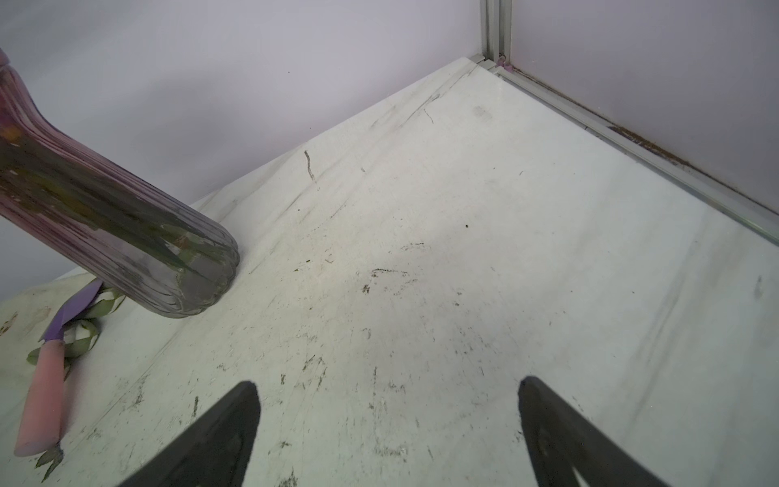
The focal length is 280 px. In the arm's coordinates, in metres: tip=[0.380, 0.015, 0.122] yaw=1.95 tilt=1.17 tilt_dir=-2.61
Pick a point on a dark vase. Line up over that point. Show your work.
Dark vase: pixel (131, 234)
Where the gripper would land: (440, 427)
Offset right in the image ~ -0.221 m
Offset up in the image ~ 0.126 m
Image right, in the arm's axes = (cos(yaw), sin(yaw)) = (cos(1.95), sin(1.95)) = (-0.370, 0.929)
Image up, in the arm's axes = (-sin(yaw), cos(yaw)) = (-0.929, -0.370)
Move = offset right * image right + offset up * image up = -0.221 * (-0.370, 0.929) + 0.126 * (-0.929, -0.370) = (-0.035, -0.252) m
New position = tip + move = (0.380, 0.015) + (-0.035, -0.252) = (0.345, -0.237) m
Distance to move = sqrt((-0.035)**2 + (-0.252)**2) = 0.254 m
Lined up to begin with (within 0.02 m)? 0.254 >= 0.02, so no
